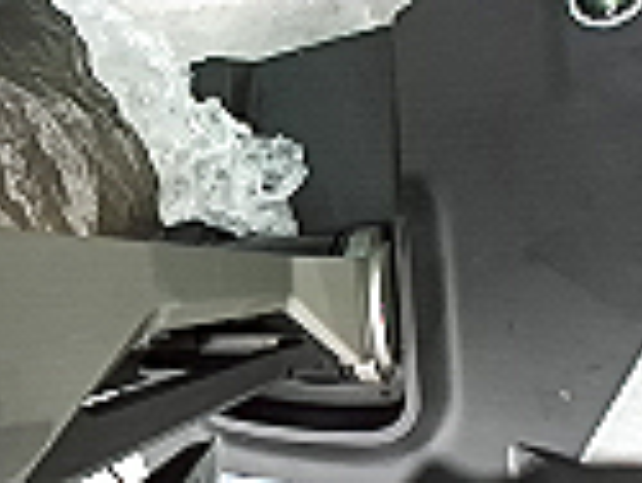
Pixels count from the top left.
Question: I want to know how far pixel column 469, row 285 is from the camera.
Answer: Its depth is about 382mm.

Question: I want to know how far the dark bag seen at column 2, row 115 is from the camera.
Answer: Its depth is about 242mm.

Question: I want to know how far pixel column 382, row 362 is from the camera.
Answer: Its depth is about 347mm.

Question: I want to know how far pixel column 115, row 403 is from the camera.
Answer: Its depth is about 162mm.

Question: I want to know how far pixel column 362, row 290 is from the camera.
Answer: Its depth is about 330mm.

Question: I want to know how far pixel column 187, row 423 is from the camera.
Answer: Its depth is about 182mm.

